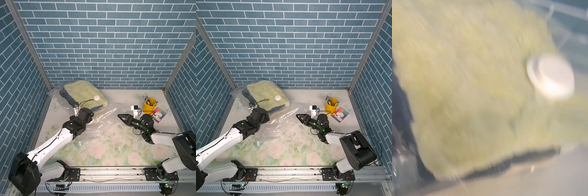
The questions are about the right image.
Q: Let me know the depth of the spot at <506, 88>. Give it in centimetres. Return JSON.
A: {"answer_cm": 20.3}
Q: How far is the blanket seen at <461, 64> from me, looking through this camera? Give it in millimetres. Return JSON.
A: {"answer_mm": 188}
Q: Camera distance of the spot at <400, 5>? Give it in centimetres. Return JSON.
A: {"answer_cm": 19.7}
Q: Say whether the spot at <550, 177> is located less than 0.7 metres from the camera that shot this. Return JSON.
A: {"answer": true}
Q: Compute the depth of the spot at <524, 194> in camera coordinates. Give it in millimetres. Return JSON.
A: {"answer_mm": 313}
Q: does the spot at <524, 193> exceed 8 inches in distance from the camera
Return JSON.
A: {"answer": true}
